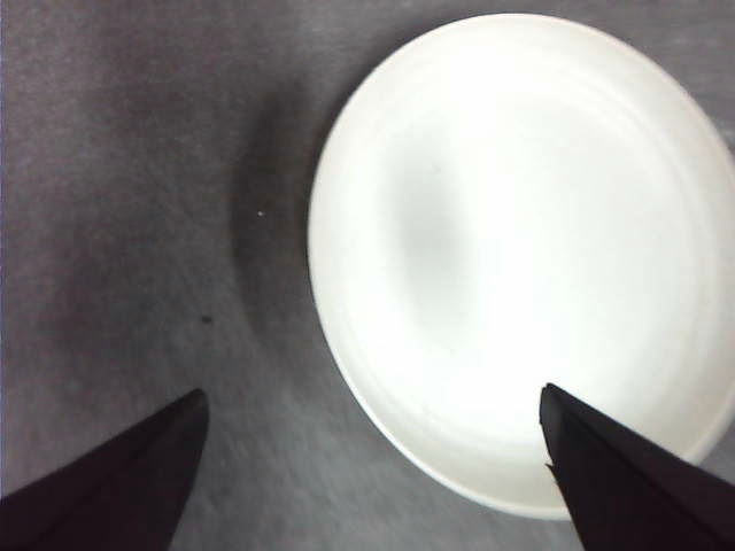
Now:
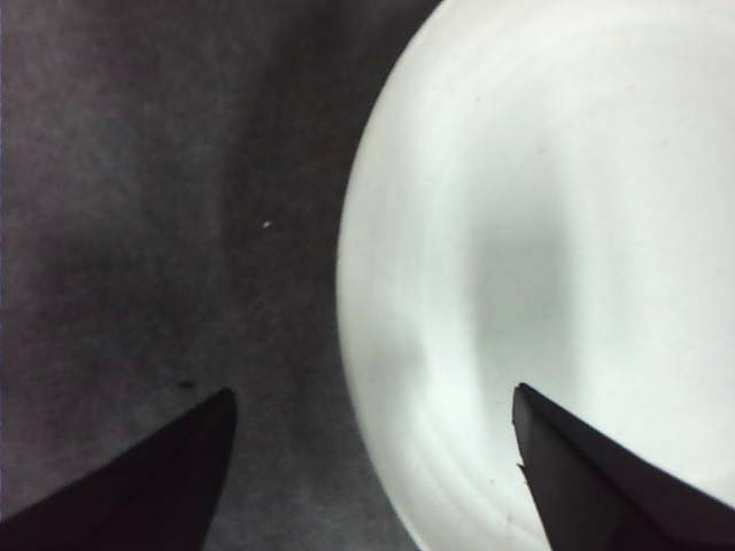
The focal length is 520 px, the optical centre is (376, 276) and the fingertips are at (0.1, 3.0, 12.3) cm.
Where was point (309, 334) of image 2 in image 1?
[289, 285]
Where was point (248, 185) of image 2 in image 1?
[248, 188]
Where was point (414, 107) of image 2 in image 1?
[354, 139]
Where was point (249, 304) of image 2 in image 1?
[249, 265]
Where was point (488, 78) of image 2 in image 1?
[401, 123]
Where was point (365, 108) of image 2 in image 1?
[323, 138]
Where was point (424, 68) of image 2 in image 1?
[360, 115]
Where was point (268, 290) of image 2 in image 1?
[261, 256]
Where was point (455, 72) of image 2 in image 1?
[379, 118]
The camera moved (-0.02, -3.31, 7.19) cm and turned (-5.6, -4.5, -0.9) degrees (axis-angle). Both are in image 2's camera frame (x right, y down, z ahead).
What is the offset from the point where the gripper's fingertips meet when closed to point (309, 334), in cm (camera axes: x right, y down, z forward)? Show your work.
Same point in image 1: (289, 285)
Lens distortion: small
Without the rotation = (289, 285) rotated by (5.6, 4.5, 0.9) degrees = (331, 233)
Disparity in y = 233 − 334 = -101 px
Pixels from centre = 233 − 276 = -43 px
Depth = (focal length × move down − pixels from centre × move ahead) ÷ disparity = (520 × (-3.31) − (-43) × 7.19) ÷ (-101) = (-1721.2 − (-309.17)) ÷ (-101) = -1412.03 ÷ (-101) = 14.0 cm
Right of the camera = (x − centre x) × depth ÷ focal length = (309 − 376) × 14.0 ÷ 520 = -1.8 cm
Down from the camera = (y − centre y) × depth ÷ focal length = (334 − 276) × 14.0 ÷ 520 = 1.6 cm
Offset = (right, down, depth) − fingertips = (-1.8, 1.6, 14.0) − (0.1, 3.0, 12.3) = (-1.9, -1.4, 1.7) cm
Between the fingers? no
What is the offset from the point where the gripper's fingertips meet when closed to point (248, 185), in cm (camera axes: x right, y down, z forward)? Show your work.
Same point in image 1: (248, 188)
Lens distortion: small
Without the rotation = (248, 188) rotated by (5.6, 4.5, 0.9) degrees = (290, 135)
Disparity in y = 135 − 185 = -50 px
Pixels from centre = 135 − 276 = -141 px
Depth = (focal length × move down − pixels from centre × move ahead) ÷ disparity = (520 × (-3.31) − (-141) × 7.19) ÷ (-50) = (-1721.2 − (-1013.79)) ÷ (-50) = -707.41 ÷ (-50) = 14.1 cm
Right of the camera = (x − centre x) × depth ÷ focal length = (248 − 376) × 14.1 ÷ 520 = -3.5 cm
Down from the camera = (y − centre y) × depth ÷ focal length = (185 − 276) × 14.1 ÷ 520 = -2.5 cm
Offset = (right, down, depth) − fingertips = (-3.5, -2.5, 14.1) − (0.1, 3.0, 12.3) = (-3.6, -5.5, 1.8) cm
Between the fingers? no
